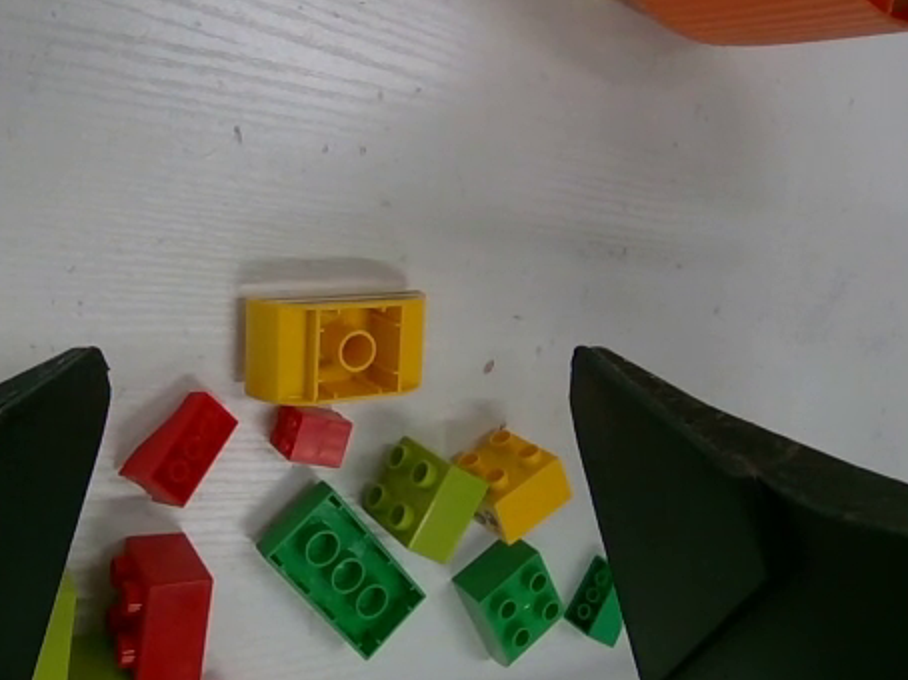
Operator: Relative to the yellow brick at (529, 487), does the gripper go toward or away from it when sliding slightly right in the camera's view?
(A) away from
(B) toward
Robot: (B) toward
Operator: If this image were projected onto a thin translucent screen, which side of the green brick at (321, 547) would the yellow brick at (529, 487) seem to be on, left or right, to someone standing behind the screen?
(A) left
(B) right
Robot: (A) left
